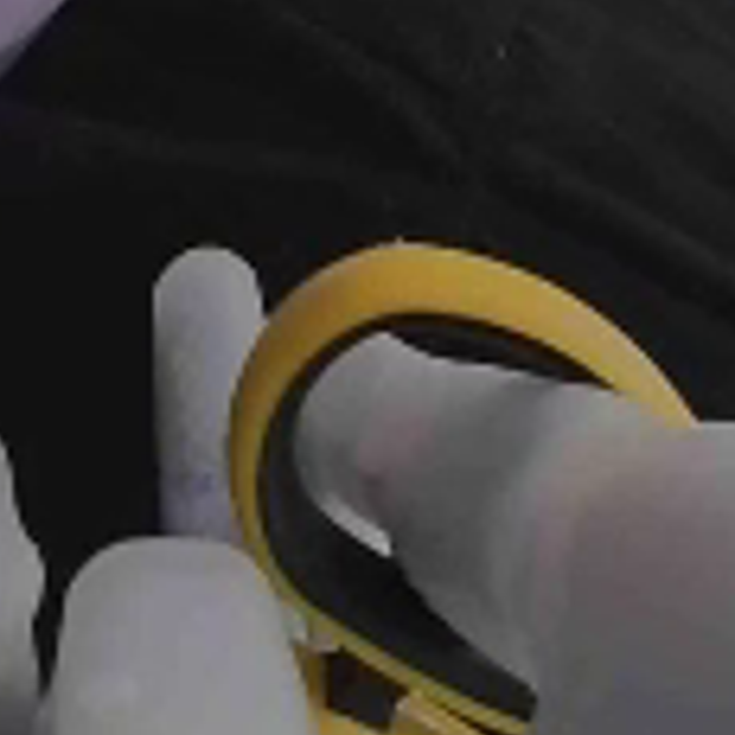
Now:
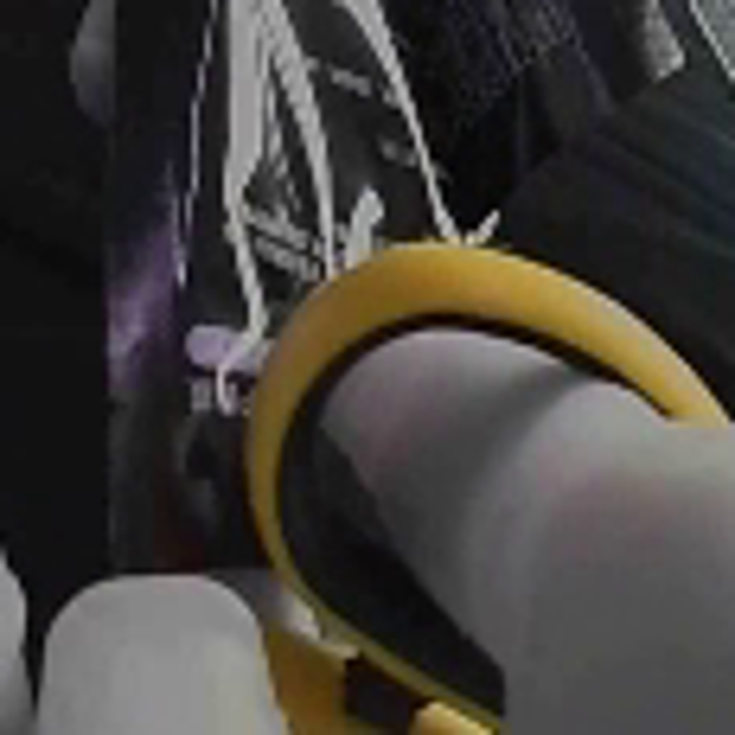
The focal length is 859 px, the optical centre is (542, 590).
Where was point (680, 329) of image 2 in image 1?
out of view
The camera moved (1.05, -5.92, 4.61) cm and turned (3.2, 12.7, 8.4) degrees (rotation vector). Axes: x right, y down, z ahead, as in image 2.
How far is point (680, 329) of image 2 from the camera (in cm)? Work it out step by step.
Same point in image 1: out of view, so can't triangulate
Depth ≈ 136.8 cm
